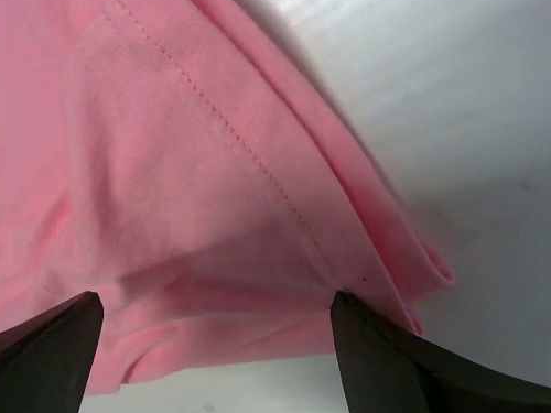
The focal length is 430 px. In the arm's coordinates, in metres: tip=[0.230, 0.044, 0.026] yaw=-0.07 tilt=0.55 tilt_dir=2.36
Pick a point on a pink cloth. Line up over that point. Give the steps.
Pink cloth: pixel (118, 142)
Spot straight below the gripper: (225, 291)
Offset right in the picture ≈ -0.040 m
Offset up in the picture ≈ 0.048 m
Picture right, in the arm's axes = (cos(yaw), sin(yaw)) = (cos(-0.07), sin(-0.07)) = (0.998, -0.070)
Picture up, in the arm's axes = (-sin(yaw), cos(yaw)) = (0.070, 0.998)
Move = offset right × picture right + offset up × picture up = -0.040 × (0.998, -0.070) + 0.048 × (0.070, 0.998) = (-0.037, 0.051) m
Goal = tip + move = (0.230, 0.044) + (-0.037, 0.051) = (0.193, 0.095) m
Length of the move = √((-0.037)² + 0.051²) = 0.063 m
Lined up to begin with (within 0.02 m)? 0.063 ≥ 0.02, so no
